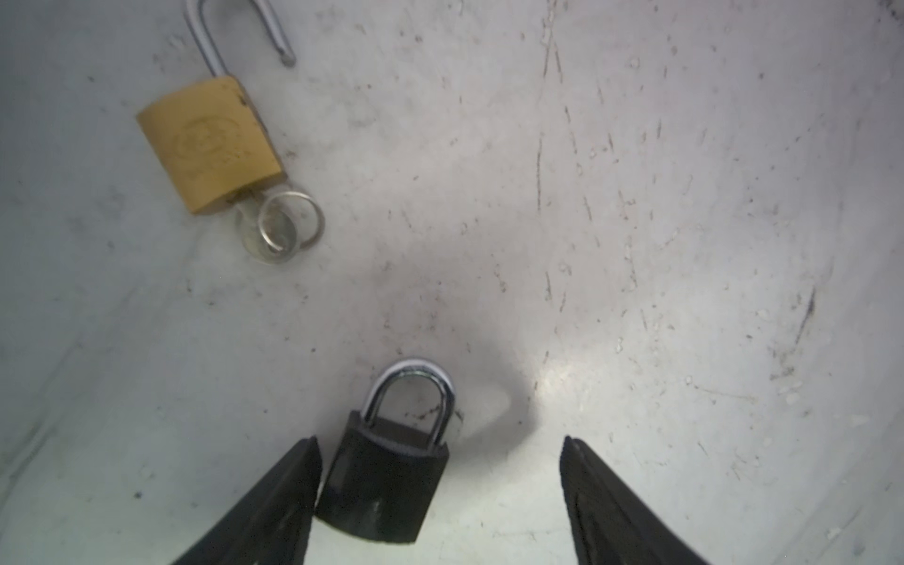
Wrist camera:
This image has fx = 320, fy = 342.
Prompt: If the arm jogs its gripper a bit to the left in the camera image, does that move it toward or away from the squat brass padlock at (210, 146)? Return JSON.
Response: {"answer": "toward"}

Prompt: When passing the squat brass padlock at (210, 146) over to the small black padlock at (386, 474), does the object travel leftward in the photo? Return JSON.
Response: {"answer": "no"}

